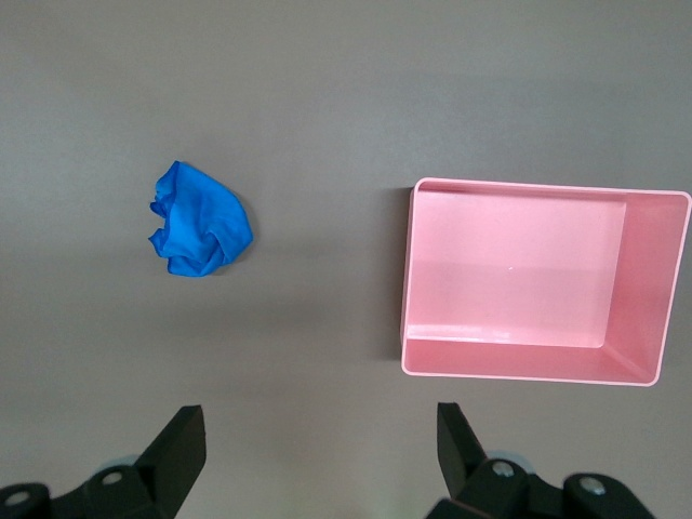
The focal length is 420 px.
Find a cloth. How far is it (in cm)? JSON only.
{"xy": [205, 233], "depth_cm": 54.6}
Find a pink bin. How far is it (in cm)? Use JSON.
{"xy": [534, 281], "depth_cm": 59.4}
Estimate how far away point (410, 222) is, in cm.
53.4
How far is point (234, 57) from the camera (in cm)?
54.8
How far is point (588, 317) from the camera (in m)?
0.603
